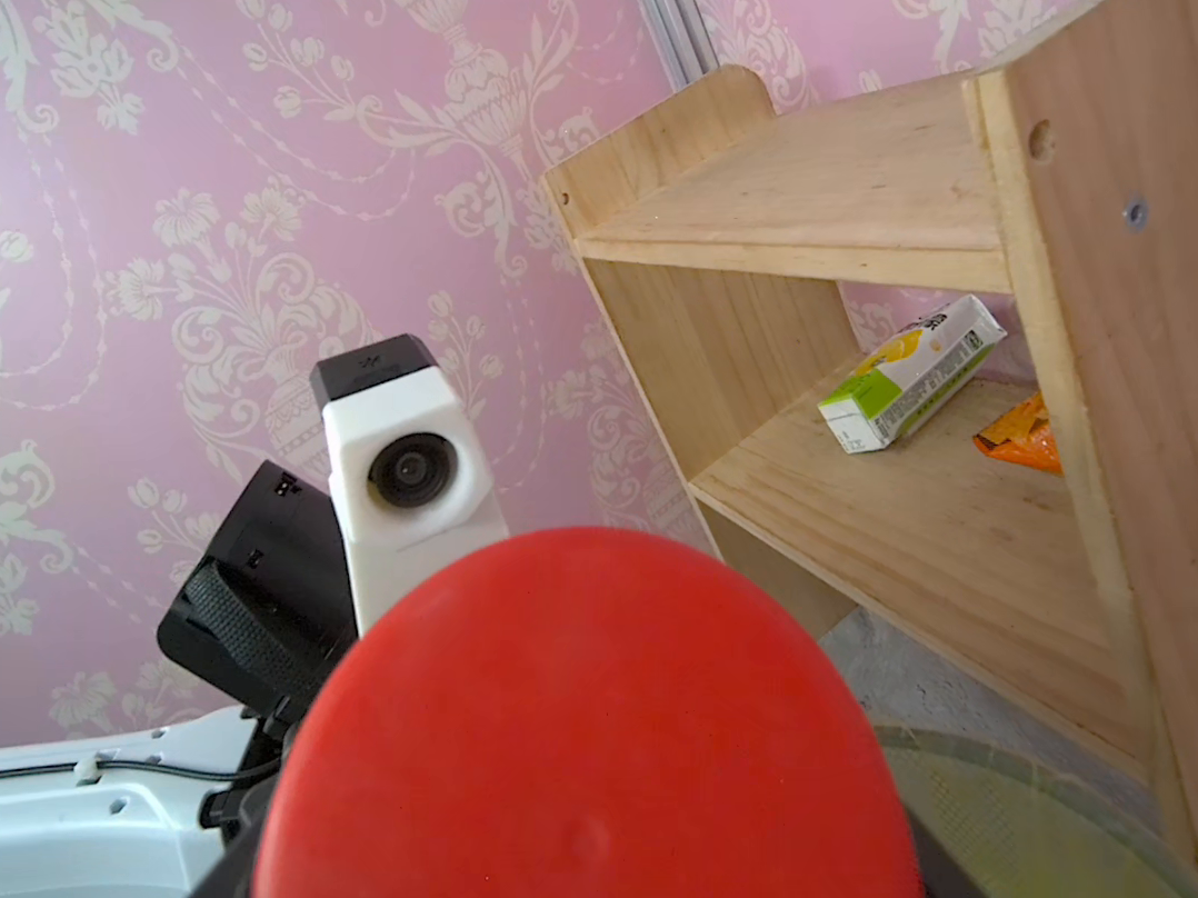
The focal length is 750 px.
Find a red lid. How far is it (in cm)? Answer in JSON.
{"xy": [589, 844], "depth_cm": 6.9}
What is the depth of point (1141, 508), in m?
0.246
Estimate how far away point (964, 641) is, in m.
0.383
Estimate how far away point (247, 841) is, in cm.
7.9
